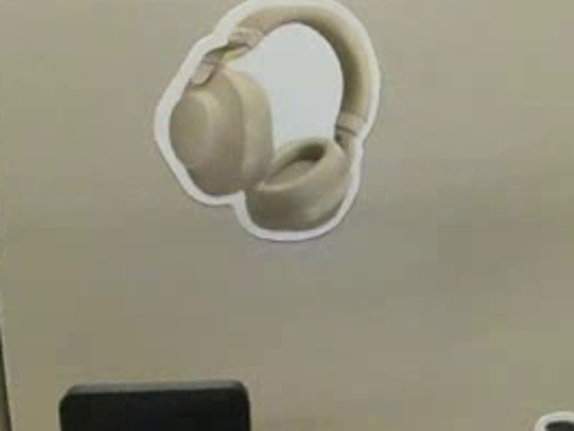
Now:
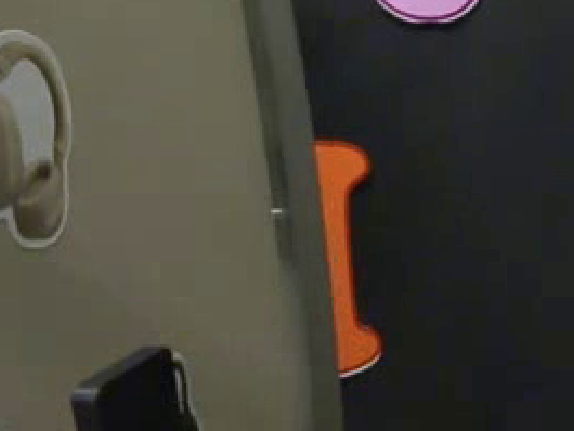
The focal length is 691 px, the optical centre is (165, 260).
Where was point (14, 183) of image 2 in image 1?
moved
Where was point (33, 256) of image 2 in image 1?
moved
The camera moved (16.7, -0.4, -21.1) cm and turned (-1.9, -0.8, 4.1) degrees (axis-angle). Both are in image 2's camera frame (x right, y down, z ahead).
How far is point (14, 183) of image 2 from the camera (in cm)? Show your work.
In image 1: it moved, so can't triangulate
Depth ≈ 16.6 cm
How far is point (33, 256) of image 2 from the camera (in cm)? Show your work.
In image 1: it moved, so can't triangulate
Depth ≈ 17.0 cm
